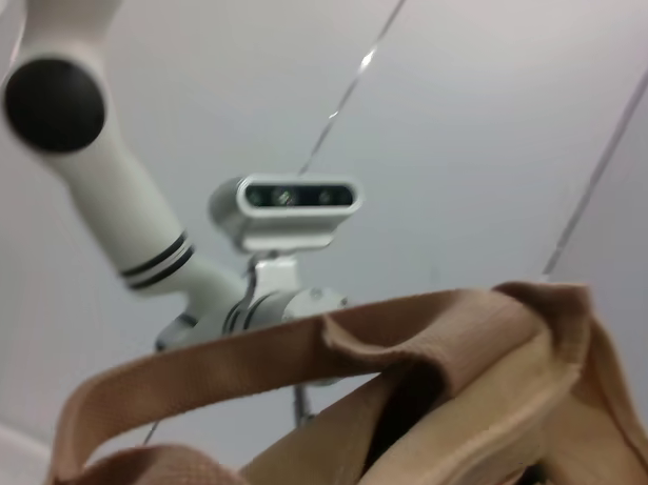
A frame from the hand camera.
* **Euclidean distance the spot at (5, 420) to the spot at (232, 229) (cm):** 61.6
* **the spot at (601, 276) depth value (cm):** 91.6
* **larger camera distance the spot at (165, 312) or the spot at (232, 229):** spot at (165, 312)
